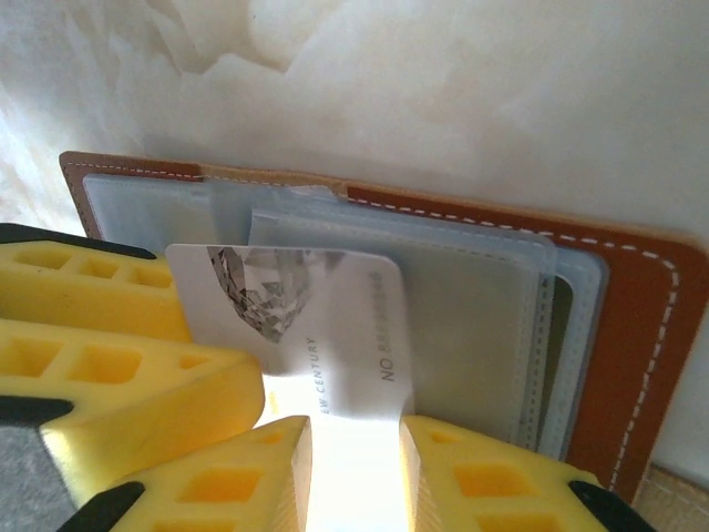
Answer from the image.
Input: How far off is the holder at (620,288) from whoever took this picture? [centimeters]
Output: approximately 6.0 cm
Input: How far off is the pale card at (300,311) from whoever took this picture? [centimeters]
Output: approximately 8.7 cm
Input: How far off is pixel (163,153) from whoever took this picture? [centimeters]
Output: approximately 12.2 cm
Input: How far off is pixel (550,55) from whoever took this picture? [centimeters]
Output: approximately 5.7 cm
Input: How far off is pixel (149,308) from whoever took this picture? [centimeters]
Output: approximately 9.9 cm
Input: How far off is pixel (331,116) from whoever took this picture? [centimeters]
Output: approximately 8.2 cm
